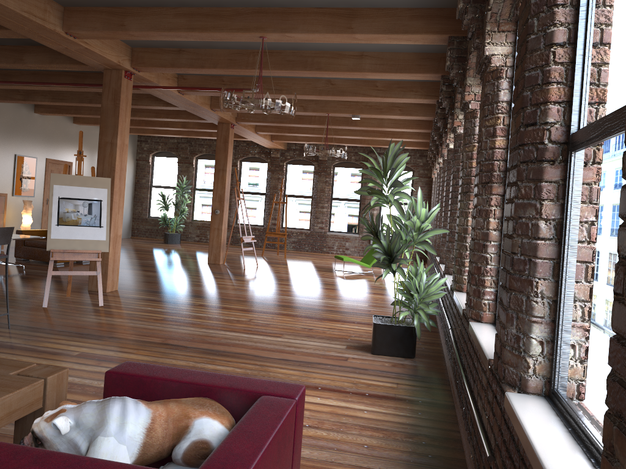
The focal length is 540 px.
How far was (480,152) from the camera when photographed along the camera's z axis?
3.74m

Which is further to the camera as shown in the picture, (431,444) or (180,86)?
(180,86)

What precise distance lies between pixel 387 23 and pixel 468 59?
930 millimetres

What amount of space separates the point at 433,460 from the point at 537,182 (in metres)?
1.76

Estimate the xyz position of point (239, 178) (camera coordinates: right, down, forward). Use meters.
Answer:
(-2.28, -0.97, 16.93)

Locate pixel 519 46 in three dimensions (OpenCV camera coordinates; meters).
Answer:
(0.94, -0.74, 2.46)

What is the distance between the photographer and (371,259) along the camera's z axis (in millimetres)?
11901

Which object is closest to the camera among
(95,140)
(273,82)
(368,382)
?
(368,382)

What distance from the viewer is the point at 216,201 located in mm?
11803

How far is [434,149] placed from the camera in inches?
432

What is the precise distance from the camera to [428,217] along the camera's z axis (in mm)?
5020

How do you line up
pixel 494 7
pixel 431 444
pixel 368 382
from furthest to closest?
pixel 368 382 > pixel 494 7 > pixel 431 444

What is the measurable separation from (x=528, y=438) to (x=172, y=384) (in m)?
1.40

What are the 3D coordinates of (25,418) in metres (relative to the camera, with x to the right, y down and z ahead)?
(-1.25, 0.91, 2.36)

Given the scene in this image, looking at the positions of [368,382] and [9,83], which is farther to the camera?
[9,83]

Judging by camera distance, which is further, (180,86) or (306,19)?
(180,86)

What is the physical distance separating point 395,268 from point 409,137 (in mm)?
7867

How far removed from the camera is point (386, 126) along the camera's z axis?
11136mm

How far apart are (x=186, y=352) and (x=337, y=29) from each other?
3416 millimetres

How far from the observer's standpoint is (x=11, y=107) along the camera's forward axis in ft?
39.2

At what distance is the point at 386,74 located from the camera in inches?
268

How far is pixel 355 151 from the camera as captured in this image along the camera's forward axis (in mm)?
16077

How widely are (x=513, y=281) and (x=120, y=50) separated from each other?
6401 mm
